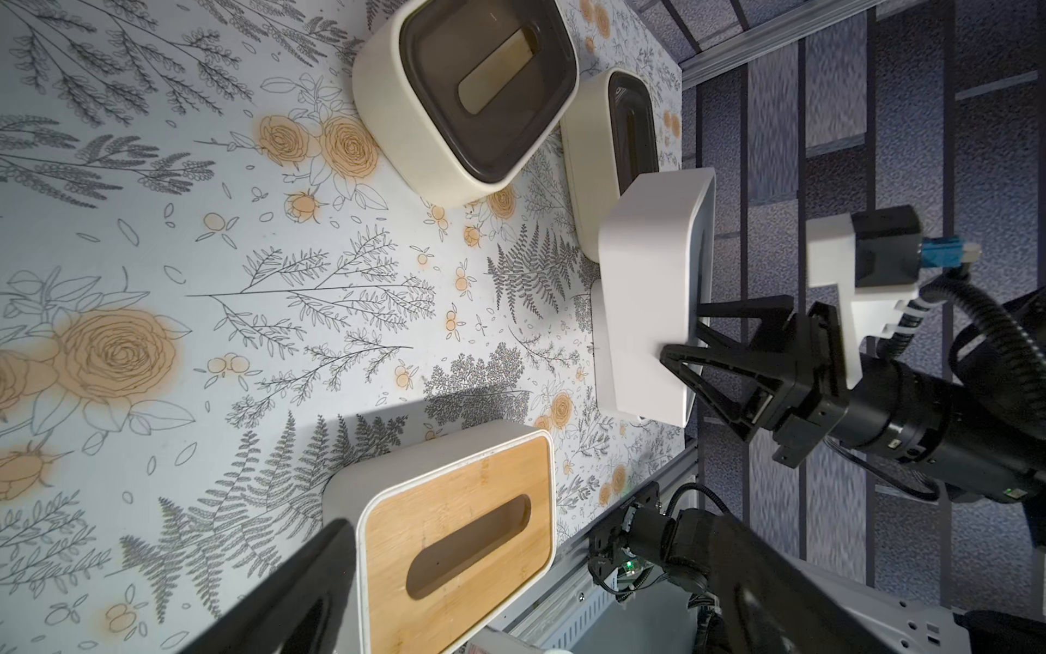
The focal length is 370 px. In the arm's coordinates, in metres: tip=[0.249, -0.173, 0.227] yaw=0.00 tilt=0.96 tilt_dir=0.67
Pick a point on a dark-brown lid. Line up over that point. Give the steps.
Dark-brown lid: at (470, 96)
Spot straight below the gripper: (284, 427)
Error right in the picture ≈ 0.086 m
Error up in the picture ≈ 0.213 m
Picture right, in the arm's axes = (cos(yaw), sin(yaw)) = (cos(0.00), sin(0.00)) = (1.000, 0.000)
Picture up, in the arm's axes = (-sin(yaw), cos(yaw)) = (0.000, 1.000)
Move = error right × picture right + error up × picture up = 0.086 × (1.000, 0.000) + 0.213 × (0.000, 1.000) = (0.086, 0.213) m
New position = tip + move = (0.249, -0.173) + (0.086, 0.213) = (0.335, 0.040) m
Distance to move = √(0.086² + 0.213²) = 0.230 m
Lined up before the move (within 0.02 m)? 0.230 ≥ 0.02, so no
